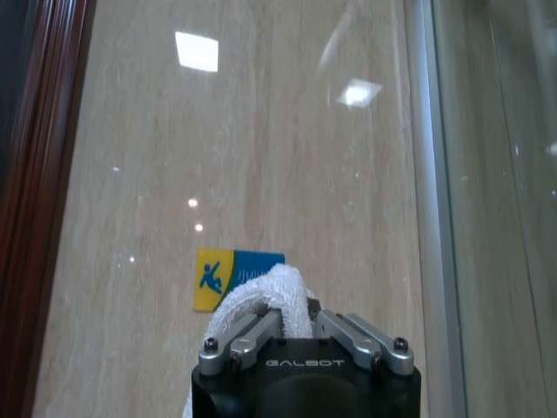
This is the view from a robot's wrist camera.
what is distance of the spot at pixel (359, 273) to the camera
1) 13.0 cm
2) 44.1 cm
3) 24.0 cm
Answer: 2
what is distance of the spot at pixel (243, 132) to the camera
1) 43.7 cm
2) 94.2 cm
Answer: 1
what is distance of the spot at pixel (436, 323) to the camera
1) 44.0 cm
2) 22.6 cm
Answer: 1
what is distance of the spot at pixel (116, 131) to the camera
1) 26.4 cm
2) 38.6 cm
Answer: 2
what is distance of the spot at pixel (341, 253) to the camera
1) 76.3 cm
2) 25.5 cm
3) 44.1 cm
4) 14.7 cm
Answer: 3
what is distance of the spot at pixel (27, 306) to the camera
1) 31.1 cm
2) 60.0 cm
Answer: 1
